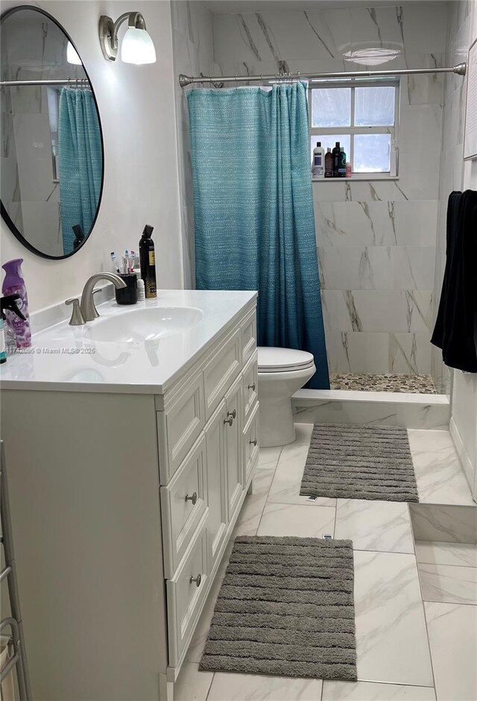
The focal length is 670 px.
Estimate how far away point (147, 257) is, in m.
2.533
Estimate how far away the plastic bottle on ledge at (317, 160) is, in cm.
420.7
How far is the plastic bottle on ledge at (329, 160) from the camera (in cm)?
417.6
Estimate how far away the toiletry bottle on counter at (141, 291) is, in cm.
248.2
